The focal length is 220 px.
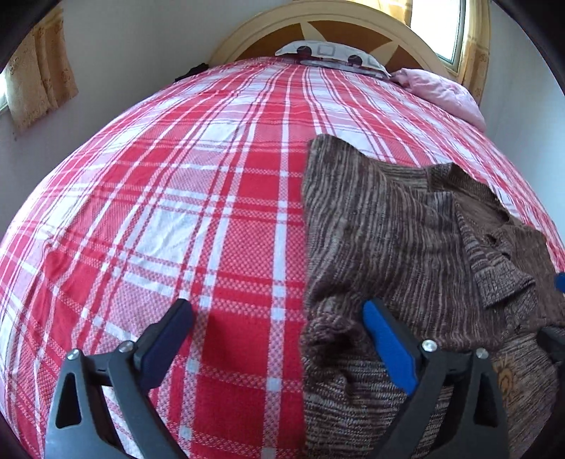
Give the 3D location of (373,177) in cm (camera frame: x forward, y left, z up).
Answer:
(15.1, -7.6, 4.9)

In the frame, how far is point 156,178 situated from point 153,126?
0.532ft

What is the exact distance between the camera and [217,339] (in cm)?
10.2

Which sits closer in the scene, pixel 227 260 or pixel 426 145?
pixel 227 260

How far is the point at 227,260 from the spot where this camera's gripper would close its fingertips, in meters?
0.037

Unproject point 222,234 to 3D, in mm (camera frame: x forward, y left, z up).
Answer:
(146, 37, 4)

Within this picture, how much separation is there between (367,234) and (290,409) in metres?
0.108

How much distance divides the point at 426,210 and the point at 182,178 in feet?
0.703

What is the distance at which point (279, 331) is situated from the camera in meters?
0.106

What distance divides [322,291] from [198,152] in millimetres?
195

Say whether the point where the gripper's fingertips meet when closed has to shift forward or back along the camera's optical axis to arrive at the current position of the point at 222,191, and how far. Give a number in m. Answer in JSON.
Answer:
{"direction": "forward", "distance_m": 0.043}

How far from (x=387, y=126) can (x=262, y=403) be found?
1.296ft

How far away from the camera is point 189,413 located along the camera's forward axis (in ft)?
0.242

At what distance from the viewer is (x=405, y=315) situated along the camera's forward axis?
10.2cm

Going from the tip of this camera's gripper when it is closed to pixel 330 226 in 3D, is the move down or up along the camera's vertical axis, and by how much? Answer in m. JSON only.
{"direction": "up", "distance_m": 0.043}

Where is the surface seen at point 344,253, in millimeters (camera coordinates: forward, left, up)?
(115, -37, -7)

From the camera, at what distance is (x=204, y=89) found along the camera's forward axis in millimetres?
438

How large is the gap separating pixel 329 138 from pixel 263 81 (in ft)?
1.613

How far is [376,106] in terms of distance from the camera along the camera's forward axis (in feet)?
1.319

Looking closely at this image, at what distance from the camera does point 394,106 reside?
445 millimetres

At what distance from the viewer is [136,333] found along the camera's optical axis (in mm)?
96

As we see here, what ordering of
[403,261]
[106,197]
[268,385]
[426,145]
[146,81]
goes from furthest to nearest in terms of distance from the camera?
[146,81], [426,145], [106,197], [403,261], [268,385]

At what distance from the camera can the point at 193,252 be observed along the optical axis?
13.6cm

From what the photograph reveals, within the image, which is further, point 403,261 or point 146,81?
point 146,81

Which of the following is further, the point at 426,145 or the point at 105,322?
the point at 426,145

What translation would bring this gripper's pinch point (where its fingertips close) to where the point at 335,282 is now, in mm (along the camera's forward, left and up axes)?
(-25, -31, 14)

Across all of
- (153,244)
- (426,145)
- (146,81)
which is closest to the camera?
(153,244)
